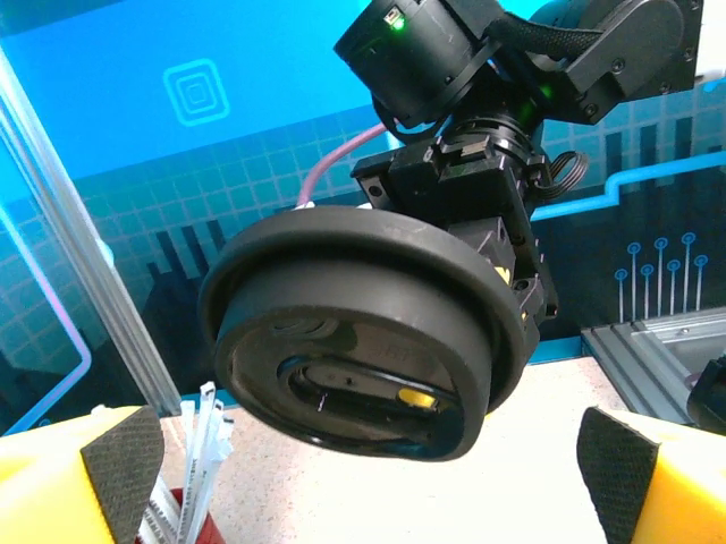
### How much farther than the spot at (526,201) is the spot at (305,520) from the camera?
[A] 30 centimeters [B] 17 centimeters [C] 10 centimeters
A

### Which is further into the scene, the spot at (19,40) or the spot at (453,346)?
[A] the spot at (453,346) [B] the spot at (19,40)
B

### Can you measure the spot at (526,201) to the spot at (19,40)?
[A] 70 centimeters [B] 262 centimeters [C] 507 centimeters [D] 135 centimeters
A

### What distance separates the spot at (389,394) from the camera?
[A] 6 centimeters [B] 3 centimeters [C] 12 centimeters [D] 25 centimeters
C

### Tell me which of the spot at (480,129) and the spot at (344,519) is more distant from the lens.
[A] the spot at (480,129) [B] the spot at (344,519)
B

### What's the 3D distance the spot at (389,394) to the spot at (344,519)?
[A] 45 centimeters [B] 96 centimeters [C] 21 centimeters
A

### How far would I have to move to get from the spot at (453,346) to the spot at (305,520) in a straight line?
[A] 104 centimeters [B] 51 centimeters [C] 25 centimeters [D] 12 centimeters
B

